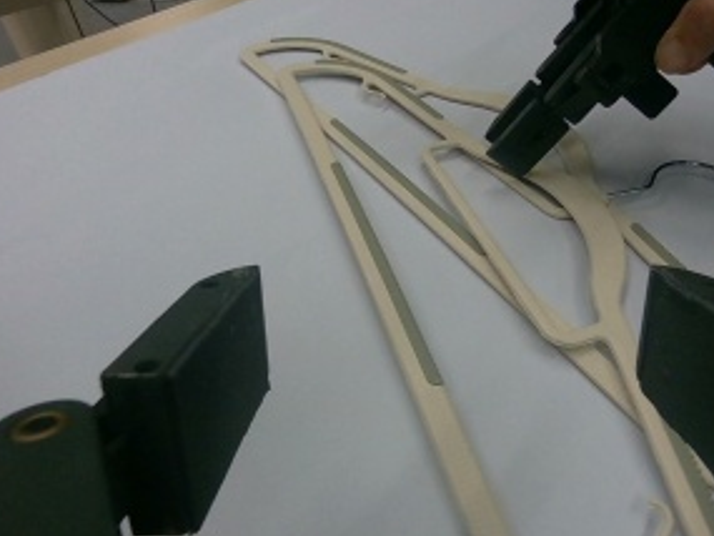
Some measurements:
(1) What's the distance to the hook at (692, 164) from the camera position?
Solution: Around 0.302 metres.
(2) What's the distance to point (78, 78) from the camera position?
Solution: Around 0.399 metres.
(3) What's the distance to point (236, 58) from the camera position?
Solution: Around 0.416 metres.
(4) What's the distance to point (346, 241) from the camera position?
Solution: Around 0.268 metres.
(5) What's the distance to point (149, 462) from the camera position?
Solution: Around 0.073 metres.
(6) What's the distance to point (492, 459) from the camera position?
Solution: Around 0.186 metres.
